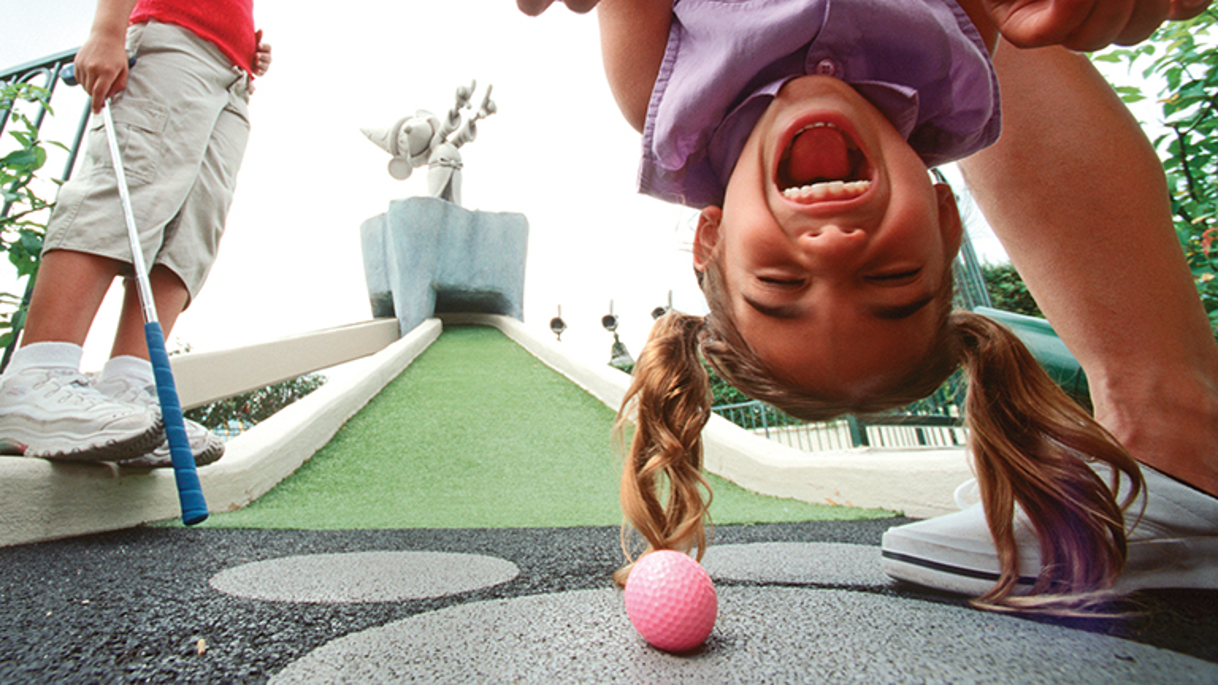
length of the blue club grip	232 mm.
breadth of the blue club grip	22 mm.
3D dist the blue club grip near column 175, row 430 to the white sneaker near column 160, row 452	295 mm.
